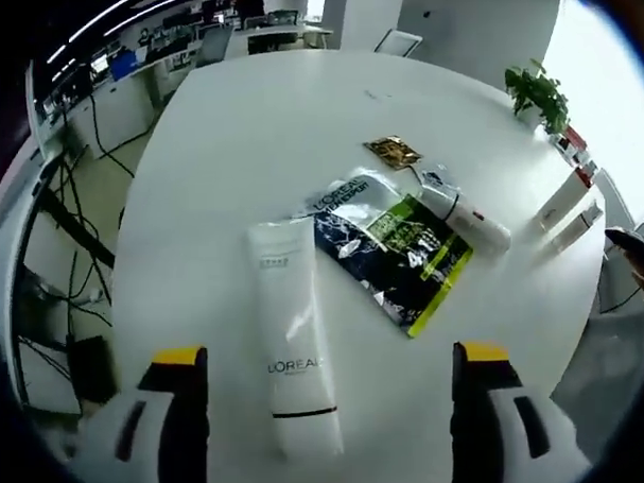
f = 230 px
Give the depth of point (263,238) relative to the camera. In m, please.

It's 0.194 m away.

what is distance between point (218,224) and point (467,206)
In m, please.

Somewhere around 0.255 m.

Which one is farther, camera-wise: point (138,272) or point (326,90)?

That would be point (326,90).

